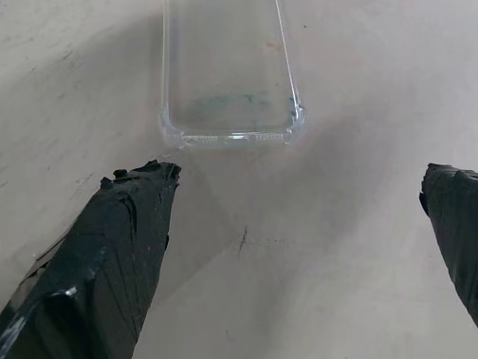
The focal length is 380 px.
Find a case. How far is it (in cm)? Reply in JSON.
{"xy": [229, 89], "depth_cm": 16.4}
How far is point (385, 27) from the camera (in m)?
0.198
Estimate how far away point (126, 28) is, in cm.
17.0
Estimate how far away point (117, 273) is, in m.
0.063
